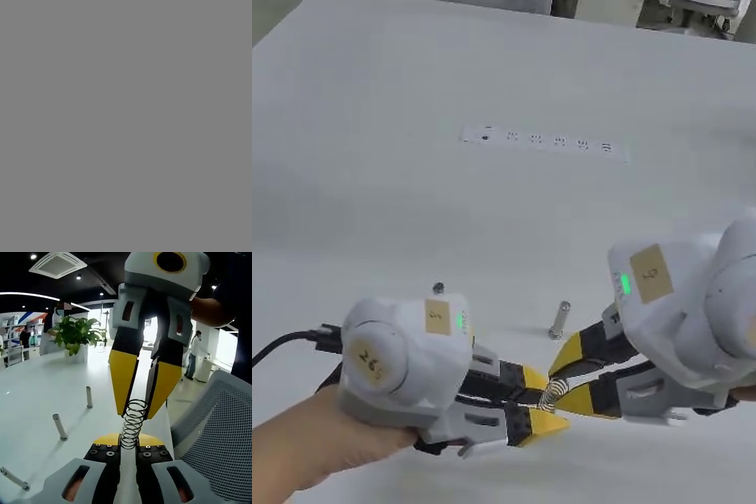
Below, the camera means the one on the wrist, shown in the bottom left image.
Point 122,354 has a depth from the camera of 82 mm.
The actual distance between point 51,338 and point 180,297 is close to 1444 mm.
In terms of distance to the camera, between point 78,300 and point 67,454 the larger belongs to point 78,300.
